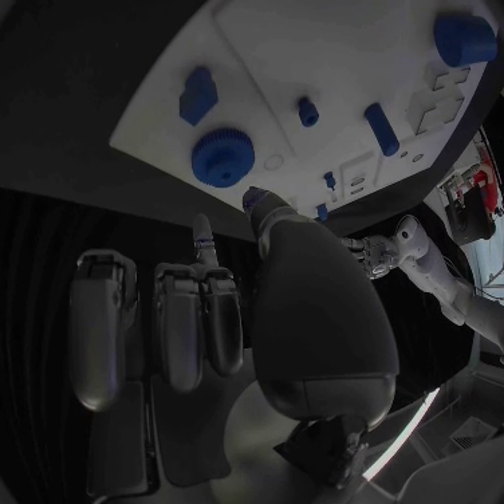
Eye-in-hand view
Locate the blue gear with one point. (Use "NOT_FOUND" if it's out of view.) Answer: <223, 154>
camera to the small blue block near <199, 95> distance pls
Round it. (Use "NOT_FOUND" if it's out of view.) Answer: Around 9 centimetres.
